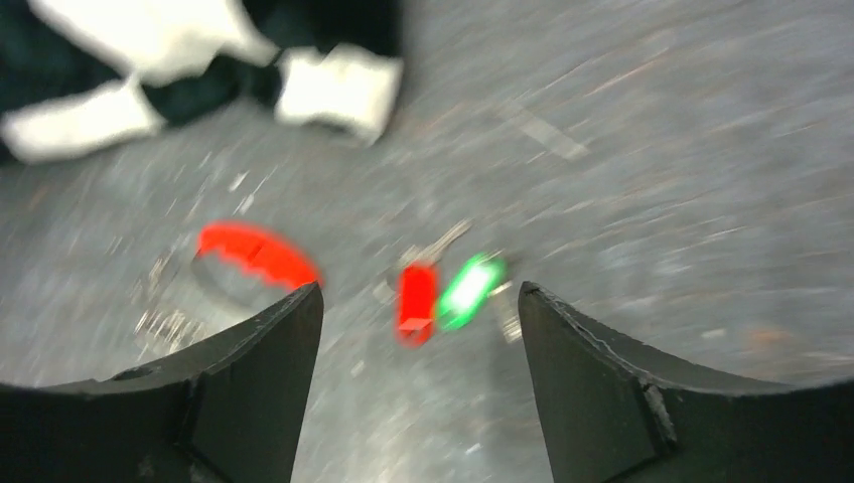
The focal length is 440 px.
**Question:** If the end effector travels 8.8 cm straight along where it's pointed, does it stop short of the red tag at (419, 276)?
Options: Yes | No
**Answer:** No

